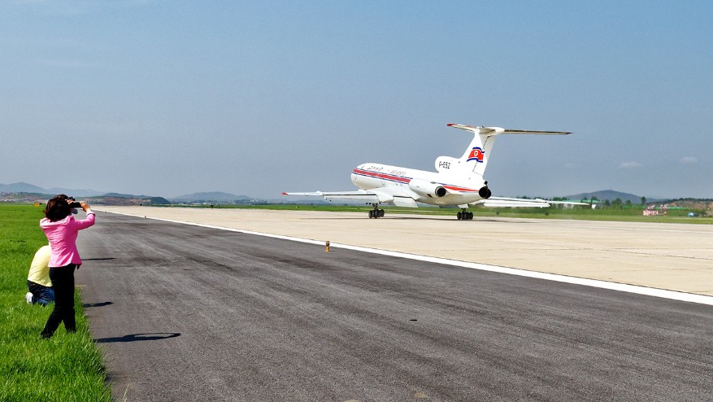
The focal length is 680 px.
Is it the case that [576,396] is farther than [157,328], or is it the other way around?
[157,328]

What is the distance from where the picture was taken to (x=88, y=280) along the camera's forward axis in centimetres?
1609

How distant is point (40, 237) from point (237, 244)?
11.3 m

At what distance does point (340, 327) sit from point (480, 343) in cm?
217

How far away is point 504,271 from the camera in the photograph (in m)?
18.7

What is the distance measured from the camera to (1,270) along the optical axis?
16823 millimetres

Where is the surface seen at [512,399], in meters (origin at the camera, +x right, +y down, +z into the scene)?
(1.48, 1.89, 6.56)

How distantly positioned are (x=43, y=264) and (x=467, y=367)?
671 centimetres

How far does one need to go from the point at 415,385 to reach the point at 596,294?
27.4 ft

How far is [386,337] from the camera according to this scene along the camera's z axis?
9.52 m

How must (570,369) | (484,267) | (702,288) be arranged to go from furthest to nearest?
1. (484,267)
2. (702,288)
3. (570,369)

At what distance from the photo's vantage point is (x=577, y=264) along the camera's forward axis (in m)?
20.8

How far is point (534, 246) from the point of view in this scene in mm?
28503

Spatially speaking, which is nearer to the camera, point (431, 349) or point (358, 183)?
point (431, 349)

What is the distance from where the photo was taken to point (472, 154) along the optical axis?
202ft

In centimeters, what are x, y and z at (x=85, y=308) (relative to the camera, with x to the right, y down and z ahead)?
(-482, 192, 1187)

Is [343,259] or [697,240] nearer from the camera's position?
[343,259]

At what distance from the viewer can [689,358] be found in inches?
331

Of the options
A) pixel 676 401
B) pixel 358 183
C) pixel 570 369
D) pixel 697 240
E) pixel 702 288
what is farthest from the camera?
pixel 358 183

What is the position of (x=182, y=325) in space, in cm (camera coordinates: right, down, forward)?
(-269, 192, 1037)

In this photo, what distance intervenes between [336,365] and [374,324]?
9.08 feet

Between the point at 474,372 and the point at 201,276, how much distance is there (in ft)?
35.4

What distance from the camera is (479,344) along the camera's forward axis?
356 inches
